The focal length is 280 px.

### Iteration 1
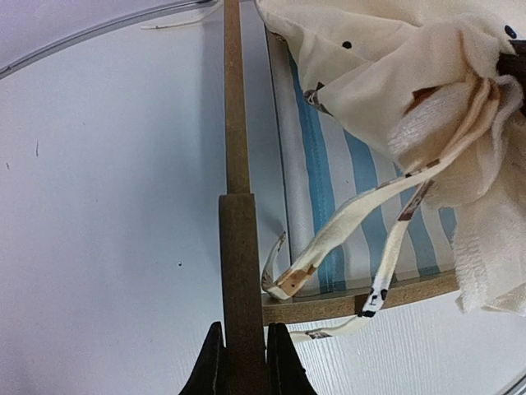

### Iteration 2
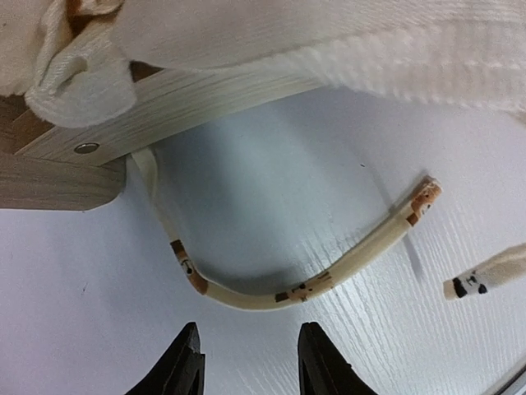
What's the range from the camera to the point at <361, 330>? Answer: 13.2 cm.
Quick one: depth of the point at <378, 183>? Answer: 13.9 cm.
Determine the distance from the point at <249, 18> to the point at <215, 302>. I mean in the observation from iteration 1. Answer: 38.5 cm.
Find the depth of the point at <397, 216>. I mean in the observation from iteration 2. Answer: 13.7 cm.
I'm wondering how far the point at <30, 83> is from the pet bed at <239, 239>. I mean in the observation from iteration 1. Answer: 48.8 cm.
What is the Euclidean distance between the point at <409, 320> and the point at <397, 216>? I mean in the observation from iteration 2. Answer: 6.1 cm.
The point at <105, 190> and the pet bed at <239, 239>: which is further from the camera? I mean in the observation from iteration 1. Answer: The point at <105, 190>.
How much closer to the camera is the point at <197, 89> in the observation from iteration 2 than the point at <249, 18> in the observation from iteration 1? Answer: 28.4 cm.
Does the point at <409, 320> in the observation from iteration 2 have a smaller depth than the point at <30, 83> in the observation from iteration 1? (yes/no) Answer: Yes.
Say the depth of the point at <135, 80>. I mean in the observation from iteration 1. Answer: 33.4 cm.
